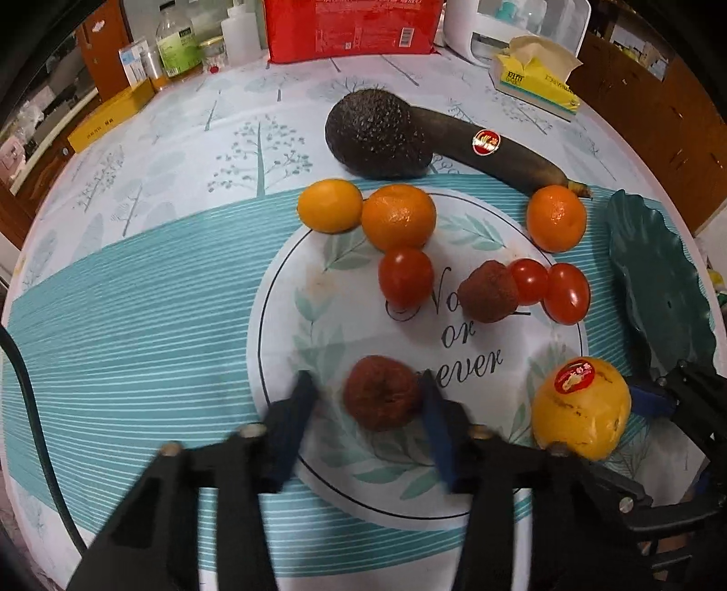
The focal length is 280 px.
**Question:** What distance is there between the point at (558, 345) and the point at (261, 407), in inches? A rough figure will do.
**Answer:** Somewhere around 7 inches.

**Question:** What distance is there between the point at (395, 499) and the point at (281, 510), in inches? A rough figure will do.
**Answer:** Somewhere around 2 inches.

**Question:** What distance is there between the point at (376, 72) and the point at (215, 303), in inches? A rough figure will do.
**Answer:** Somewhere around 14 inches.

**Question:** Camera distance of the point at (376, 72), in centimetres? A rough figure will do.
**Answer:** Approximately 27 centimetres.

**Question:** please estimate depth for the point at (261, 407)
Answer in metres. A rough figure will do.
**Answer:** Roughly 0.12 metres.

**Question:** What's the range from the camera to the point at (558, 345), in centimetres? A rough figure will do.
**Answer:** Somewhere near 14 centimetres.

